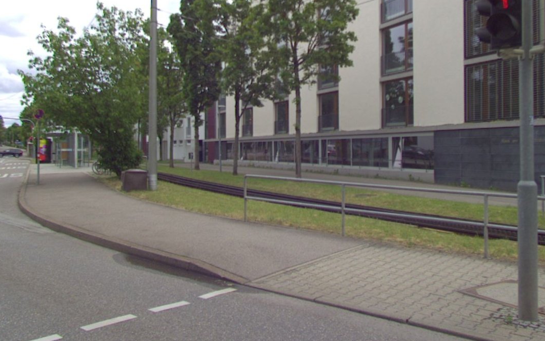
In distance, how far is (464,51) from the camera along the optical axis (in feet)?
71.0

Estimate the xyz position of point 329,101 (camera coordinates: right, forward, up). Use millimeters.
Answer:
(3880, 34819, 4608)

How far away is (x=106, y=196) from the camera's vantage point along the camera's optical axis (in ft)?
51.6

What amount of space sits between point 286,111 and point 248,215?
26247mm

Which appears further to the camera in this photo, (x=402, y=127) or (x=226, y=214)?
(x=402, y=127)

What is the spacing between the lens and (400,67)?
28363 mm

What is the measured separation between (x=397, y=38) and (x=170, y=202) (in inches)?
760

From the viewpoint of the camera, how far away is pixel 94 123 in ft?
66.3

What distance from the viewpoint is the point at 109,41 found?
1921 centimetres

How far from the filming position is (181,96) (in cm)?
3663

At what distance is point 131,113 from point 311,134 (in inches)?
549

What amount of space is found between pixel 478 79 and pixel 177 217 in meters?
15.2

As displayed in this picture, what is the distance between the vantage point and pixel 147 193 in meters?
16.7

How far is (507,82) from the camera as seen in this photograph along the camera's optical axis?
1998 cm

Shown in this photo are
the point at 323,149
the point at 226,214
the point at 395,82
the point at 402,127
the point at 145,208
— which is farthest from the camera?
the point at 323,149

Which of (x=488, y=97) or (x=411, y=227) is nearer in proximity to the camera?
(x=411, y=227)

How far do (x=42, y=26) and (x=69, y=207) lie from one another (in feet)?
30.9

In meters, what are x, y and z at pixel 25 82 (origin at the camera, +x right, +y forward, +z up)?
(-9.32, 18.79, 3.21)

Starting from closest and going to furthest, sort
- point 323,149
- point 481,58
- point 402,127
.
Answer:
point 481,58 < point 402,127 < point 323,149

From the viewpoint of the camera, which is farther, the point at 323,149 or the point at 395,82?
the point at 323,149

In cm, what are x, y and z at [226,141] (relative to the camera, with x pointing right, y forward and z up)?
(-395, 4381, 244)

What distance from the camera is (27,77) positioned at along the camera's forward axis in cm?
1821

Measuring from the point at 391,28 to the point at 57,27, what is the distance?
52.5ft
